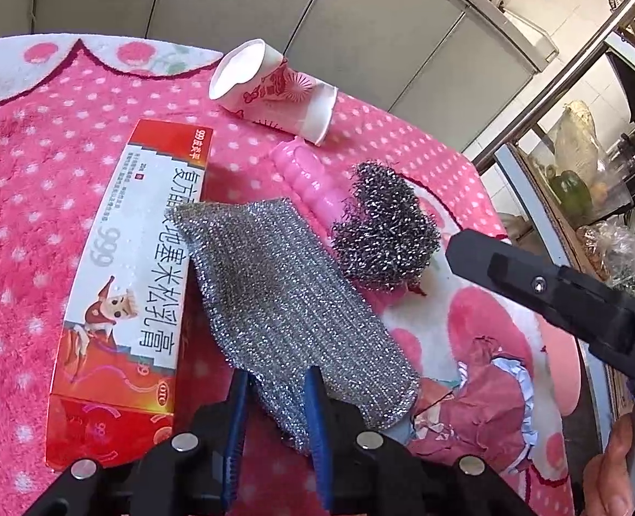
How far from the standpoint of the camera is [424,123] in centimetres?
110.7

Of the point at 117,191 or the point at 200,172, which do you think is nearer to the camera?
the point at 117,191

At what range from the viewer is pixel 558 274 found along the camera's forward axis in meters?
0.095

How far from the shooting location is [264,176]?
0.643ft

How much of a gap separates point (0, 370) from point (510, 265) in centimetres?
19.0

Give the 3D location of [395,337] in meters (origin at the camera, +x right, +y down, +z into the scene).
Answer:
(0.044, 0.043, 0.180)

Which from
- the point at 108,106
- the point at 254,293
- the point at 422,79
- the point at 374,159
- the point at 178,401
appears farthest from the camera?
the point at 422,79

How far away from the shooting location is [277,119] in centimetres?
22.0

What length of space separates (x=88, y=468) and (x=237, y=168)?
169 mm

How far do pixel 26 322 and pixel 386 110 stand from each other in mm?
1151

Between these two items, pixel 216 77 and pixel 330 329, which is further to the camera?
pixel 216 77

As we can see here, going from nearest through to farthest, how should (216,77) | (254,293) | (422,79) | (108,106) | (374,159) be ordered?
(254,293)
(108,106)
(216,77)
(374,159)
(422,79)

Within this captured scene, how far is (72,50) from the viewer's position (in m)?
0.170

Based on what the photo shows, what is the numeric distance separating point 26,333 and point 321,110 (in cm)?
22.4

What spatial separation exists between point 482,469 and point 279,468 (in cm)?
8.0

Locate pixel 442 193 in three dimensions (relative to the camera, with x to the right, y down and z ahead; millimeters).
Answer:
(121, -64, 305)

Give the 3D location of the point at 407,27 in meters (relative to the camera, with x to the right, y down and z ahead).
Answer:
(0.283, -0.680, 0.796)

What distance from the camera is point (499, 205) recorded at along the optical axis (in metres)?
1.043

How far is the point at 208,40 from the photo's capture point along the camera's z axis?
0.772 meters

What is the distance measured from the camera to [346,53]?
0.867 m

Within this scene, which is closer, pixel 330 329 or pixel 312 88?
pixel 330 329

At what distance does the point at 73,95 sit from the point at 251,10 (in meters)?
0.795

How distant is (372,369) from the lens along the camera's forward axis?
14.8 centimetres
